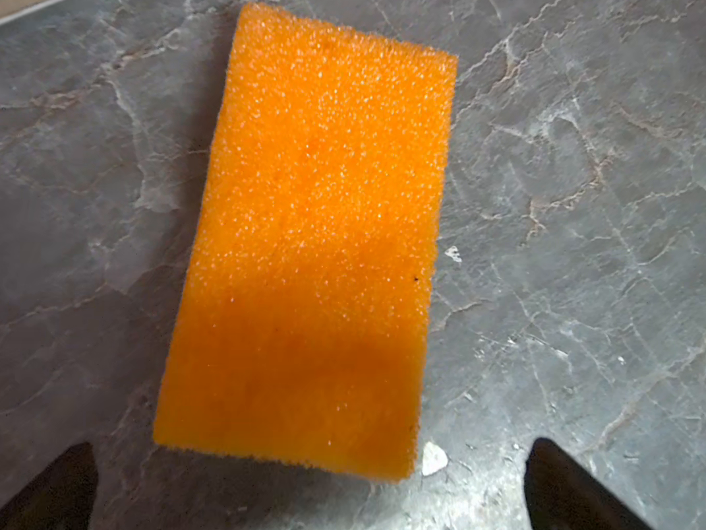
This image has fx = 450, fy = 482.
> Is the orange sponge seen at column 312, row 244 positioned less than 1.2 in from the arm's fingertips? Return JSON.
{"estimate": false}
